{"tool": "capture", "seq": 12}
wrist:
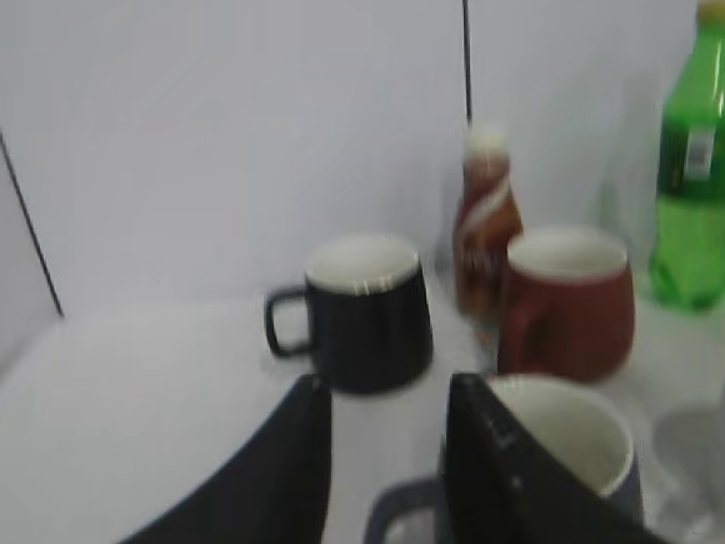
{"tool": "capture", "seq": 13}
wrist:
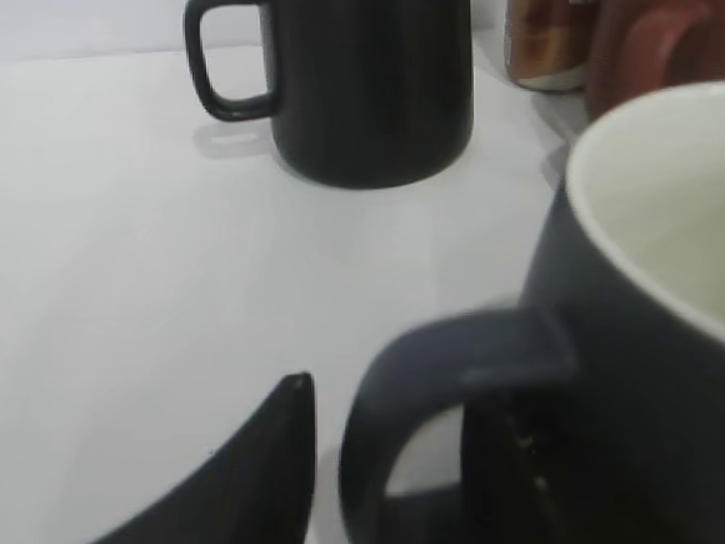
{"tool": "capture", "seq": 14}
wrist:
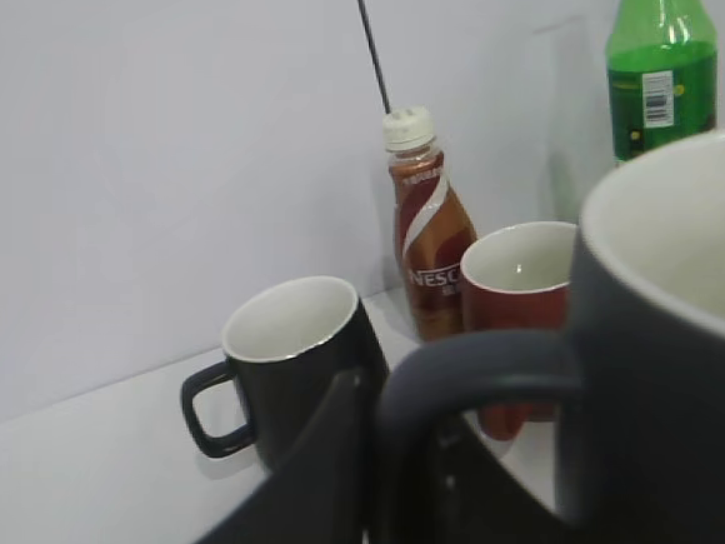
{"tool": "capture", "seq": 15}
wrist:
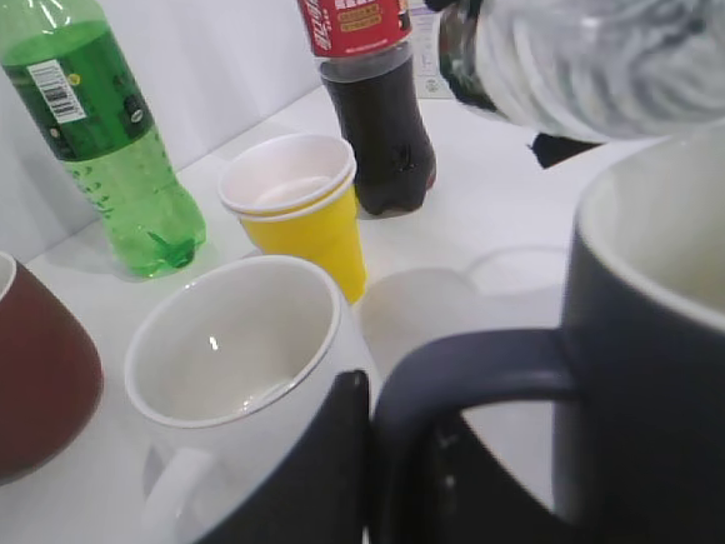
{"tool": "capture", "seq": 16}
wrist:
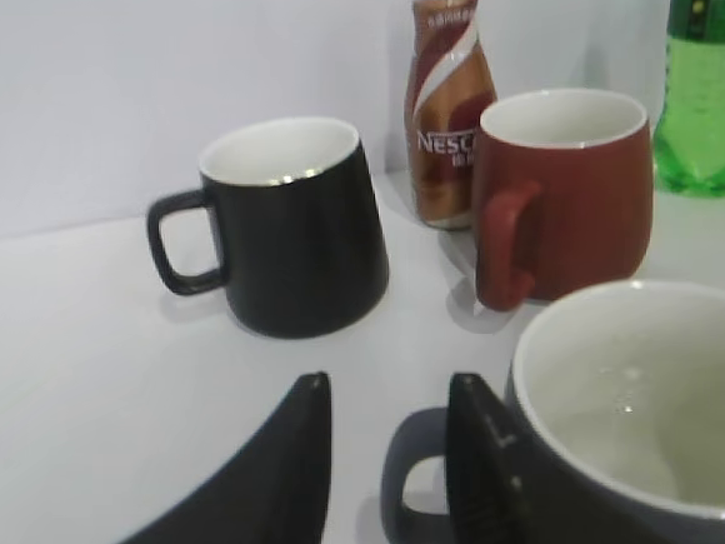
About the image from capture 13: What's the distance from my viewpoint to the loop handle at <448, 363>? approximately 0.093m
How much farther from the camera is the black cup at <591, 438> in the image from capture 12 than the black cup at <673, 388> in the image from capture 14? 0.218m
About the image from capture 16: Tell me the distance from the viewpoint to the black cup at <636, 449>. approximately 0.210m
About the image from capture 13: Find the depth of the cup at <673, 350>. approximately 0.075m
